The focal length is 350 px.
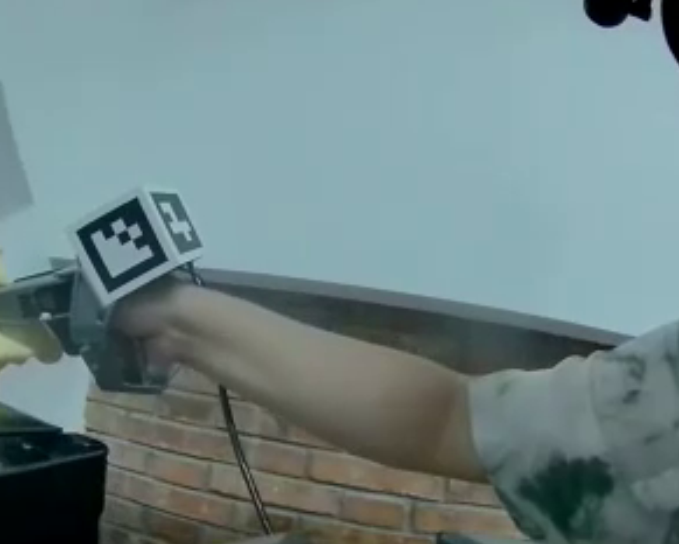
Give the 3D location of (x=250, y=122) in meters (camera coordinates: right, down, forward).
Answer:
(-0.146, -0.249, 0.585)

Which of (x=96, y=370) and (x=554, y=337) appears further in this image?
(x=554, y=337)

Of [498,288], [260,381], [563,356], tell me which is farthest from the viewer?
[563,356]

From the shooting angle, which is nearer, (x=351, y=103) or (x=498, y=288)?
(x=498, y=288)

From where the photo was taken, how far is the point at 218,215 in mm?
533

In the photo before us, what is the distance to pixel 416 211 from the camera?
0.509 m

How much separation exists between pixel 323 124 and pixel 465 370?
474 mm

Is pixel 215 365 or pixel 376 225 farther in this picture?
pixel 376 225

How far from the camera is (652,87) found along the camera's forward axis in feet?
1.921

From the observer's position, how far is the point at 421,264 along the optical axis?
48.3 centimetres

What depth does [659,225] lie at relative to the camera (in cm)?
48.1

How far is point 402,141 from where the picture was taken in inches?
21.65

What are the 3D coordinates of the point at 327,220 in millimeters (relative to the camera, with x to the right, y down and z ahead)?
(-17, -74, 514)

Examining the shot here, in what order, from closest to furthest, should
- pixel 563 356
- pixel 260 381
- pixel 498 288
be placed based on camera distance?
pixel 260 381, pixel 498 288, pixel 563 356

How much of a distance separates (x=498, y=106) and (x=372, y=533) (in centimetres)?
76.9

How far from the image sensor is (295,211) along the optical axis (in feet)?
1.718

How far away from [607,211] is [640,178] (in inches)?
4.76

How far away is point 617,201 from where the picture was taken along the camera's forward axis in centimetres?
49.8

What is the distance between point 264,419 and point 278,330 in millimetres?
381

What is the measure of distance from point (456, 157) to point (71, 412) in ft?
2.751

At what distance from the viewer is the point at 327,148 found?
555 millimetres

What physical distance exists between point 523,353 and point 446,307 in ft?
0.705

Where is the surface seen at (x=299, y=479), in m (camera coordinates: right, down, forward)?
(-0.075, 0.351, 0.534)
